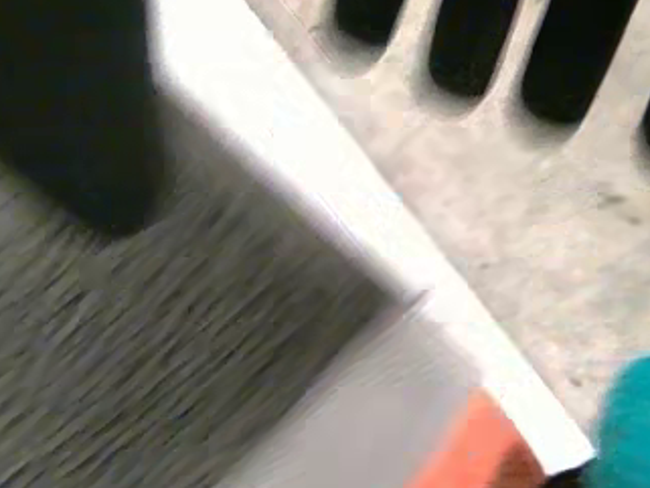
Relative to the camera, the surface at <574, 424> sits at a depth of 51.5cm.
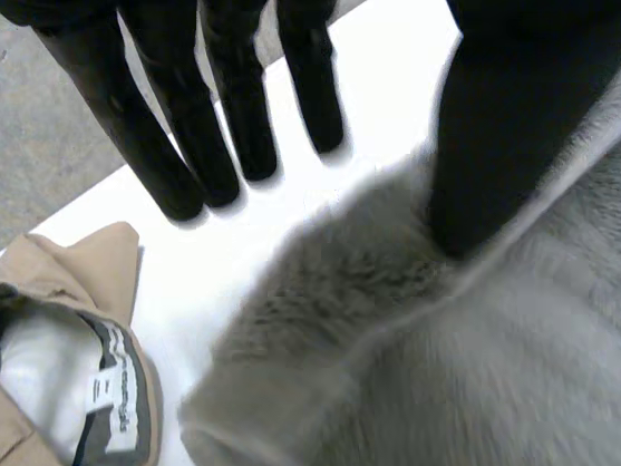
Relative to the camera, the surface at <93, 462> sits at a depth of 19.5cm.
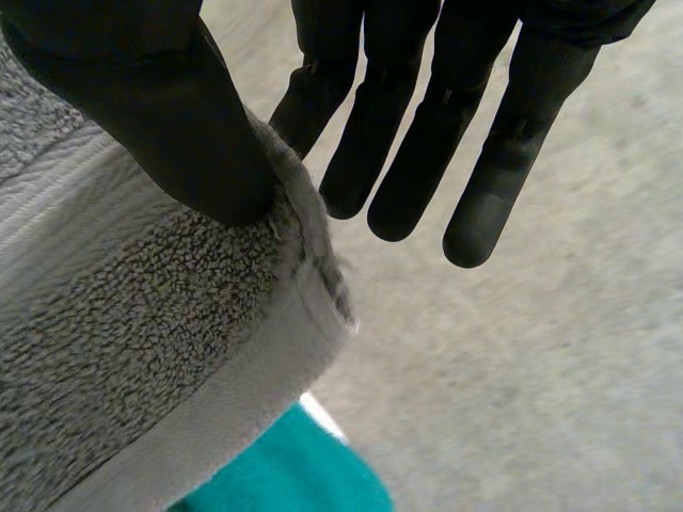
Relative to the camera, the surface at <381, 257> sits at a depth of 66.2cm.
